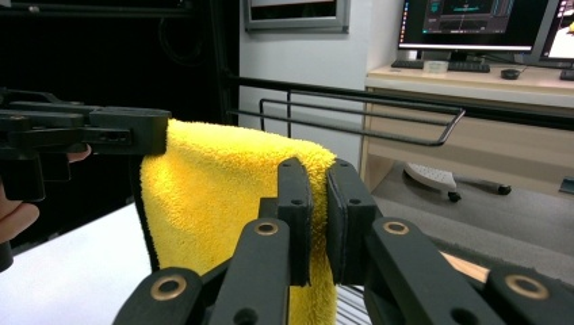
Compare the depth of the spot at pixel (192, 150) and the spot at pixel (474, 39); which is closer to the camera?

the spot at pixel (192, 150)

Looking at this photo, what's the depth of the spot at pixel (60, 211)? [m]

1.45 metres

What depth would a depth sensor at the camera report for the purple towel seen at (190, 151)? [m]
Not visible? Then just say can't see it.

can't see it

Give the pixel coordinates of the towel. Not visible? Then just say can't see it.

(217, 197)

